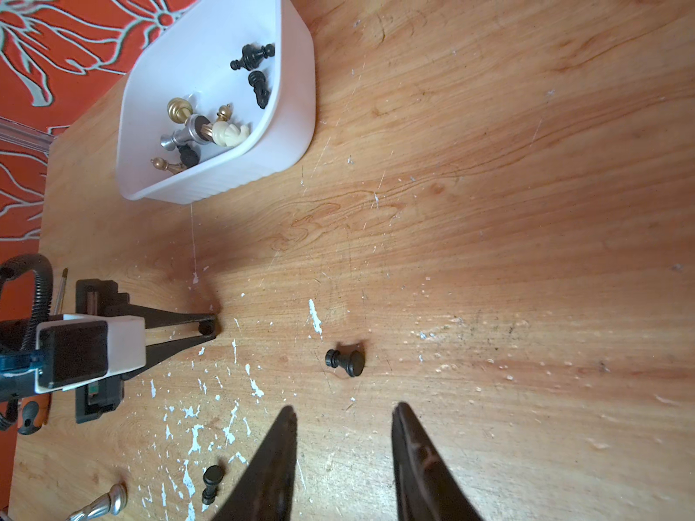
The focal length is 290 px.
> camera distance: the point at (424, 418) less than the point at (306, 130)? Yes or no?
Yes.
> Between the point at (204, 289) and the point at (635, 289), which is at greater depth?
The point at (204, 289) is the more distant one.
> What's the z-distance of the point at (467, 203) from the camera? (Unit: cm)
20 centimeters or so.
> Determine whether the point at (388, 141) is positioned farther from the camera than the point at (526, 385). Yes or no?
Yes.
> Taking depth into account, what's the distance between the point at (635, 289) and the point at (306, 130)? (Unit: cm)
I get 24 centimeters.
